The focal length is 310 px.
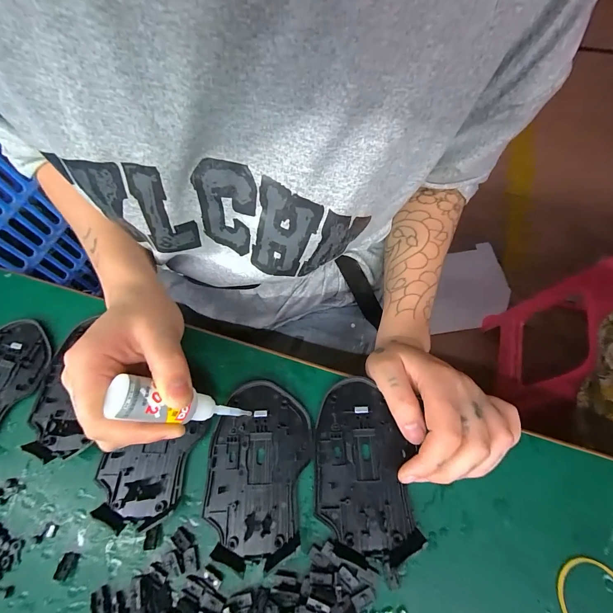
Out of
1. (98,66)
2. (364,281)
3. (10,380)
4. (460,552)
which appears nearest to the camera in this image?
(98,66)

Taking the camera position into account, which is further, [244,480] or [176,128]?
[244,480]

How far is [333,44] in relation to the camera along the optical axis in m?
0.145

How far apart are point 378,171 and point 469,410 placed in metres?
0.166

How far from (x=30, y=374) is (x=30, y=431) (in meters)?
0.049

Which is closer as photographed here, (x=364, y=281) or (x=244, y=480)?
(x=244, y=480)

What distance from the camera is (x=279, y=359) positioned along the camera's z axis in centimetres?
26.5

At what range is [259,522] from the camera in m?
0.210

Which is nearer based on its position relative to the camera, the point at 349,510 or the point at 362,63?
the point at 362,63

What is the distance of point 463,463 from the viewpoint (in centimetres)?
19.6

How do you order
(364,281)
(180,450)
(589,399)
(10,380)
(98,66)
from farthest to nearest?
(589,399)
(364,281)
(10,380)
(180,450)
(98,66)

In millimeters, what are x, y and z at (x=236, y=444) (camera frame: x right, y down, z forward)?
(-52, 102, 232)

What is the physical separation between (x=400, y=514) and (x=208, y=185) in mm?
253

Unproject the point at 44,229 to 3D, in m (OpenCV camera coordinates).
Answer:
(-0.371, -0.108, 0.442)

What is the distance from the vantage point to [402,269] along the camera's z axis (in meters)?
0.315

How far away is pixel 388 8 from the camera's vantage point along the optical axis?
5.39 inches

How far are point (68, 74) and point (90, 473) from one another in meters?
0.254

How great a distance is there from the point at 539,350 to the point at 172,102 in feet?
4.134

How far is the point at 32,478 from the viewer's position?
0.762ft

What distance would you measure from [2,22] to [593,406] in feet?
2.441

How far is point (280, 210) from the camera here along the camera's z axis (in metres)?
0.209

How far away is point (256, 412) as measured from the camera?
241 millimetres

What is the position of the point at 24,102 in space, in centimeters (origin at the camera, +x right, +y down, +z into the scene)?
(-15.0, -10.9, 16.6)
